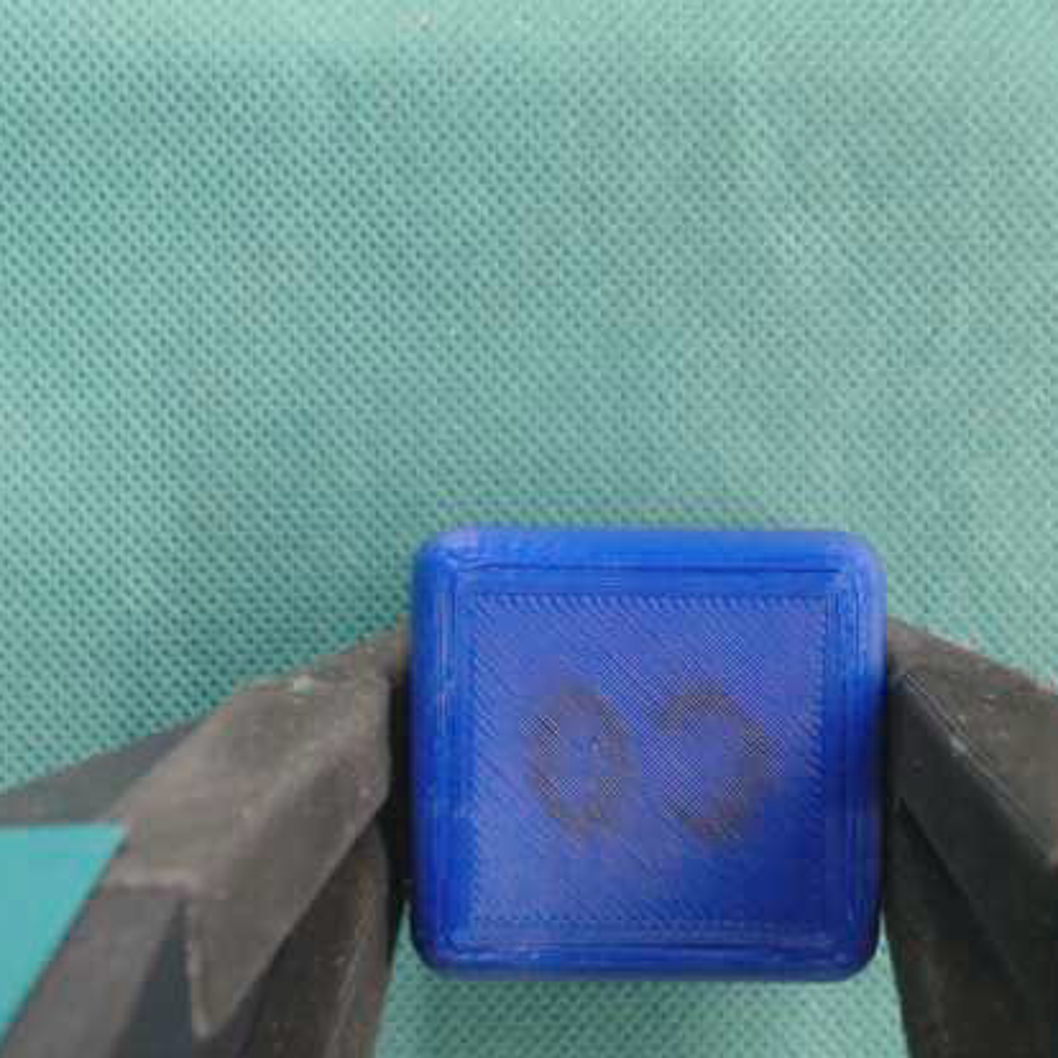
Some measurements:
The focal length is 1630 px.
### Determine whether the block is narrower than 2 cm.
Nope

### Range to the block? Measure in centimetres.
13.6

